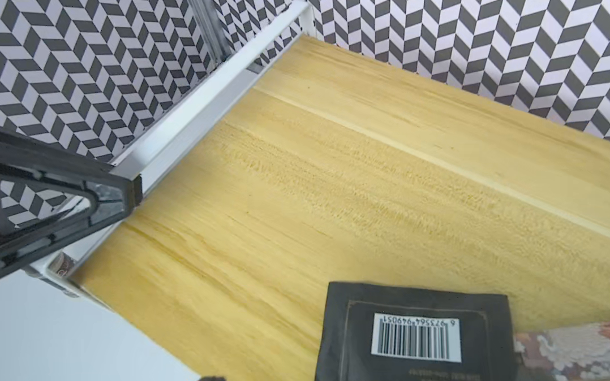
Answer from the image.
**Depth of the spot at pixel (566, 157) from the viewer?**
Approx. 19 cm.

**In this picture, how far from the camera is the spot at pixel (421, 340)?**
Approx. 16 cm.

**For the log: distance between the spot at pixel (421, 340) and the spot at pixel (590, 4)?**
Approx. 39 cm.

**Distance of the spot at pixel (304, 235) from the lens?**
Approx. 19 cm.

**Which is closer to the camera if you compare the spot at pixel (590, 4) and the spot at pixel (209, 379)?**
The spot at pixel (209, 379).

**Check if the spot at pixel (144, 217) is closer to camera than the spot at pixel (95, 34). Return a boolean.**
True

